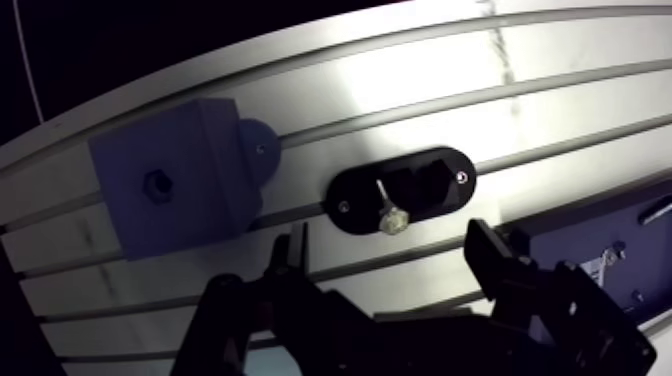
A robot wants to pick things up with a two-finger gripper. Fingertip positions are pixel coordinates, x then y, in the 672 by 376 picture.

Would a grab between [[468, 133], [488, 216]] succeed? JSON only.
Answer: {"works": false, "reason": "slips"}

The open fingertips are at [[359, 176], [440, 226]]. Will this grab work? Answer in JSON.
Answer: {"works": true}

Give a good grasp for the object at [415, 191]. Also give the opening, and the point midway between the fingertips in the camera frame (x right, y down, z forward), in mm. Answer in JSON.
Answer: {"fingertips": [[394, 154], [414, 245]], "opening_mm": 61, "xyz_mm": [52, 6, 237]}

